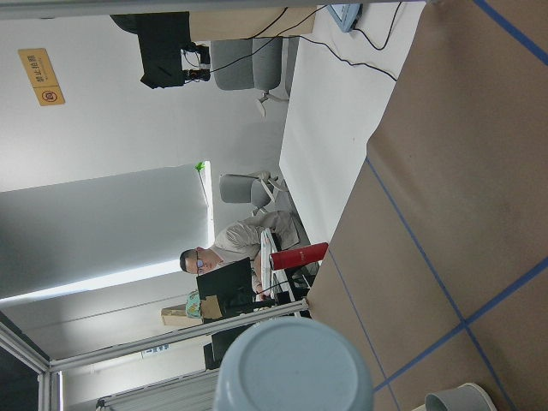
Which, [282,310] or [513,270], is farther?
[282,310]

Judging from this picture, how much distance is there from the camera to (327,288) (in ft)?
4.204

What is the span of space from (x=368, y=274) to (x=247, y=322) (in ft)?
2.004

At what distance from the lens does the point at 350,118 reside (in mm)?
1149

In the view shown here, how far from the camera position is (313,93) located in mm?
1366

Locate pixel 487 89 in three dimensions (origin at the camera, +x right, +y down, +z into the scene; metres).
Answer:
(0.291, -0.157, 0.542)

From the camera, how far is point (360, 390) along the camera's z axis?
0.471 ft

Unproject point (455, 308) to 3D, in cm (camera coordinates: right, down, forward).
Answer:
(31.4, 18.2, 69.1)

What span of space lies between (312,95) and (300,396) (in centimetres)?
132.8

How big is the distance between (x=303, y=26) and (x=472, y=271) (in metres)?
0.945

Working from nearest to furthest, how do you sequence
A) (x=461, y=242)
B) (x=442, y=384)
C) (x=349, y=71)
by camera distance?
(x=461, y=242), (x=442, y=384), (x=349, y=71)

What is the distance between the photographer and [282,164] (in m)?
1.858

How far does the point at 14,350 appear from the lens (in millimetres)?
1093

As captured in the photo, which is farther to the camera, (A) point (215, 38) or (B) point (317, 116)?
(B) point (317, 116)

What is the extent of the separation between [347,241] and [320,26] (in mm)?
671

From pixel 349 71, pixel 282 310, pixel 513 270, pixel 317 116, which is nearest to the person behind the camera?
pixel 513 270

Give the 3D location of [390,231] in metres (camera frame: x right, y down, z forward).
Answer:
(0.249, 0.059, 0.850)

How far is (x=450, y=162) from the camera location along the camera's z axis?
0.637m

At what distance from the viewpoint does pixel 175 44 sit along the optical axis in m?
1.205

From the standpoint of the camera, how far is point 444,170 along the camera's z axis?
0.654m

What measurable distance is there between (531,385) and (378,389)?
55.3 centimetres

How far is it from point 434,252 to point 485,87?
30.1 cm

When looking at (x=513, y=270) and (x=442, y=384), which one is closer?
(x=513, y=270)
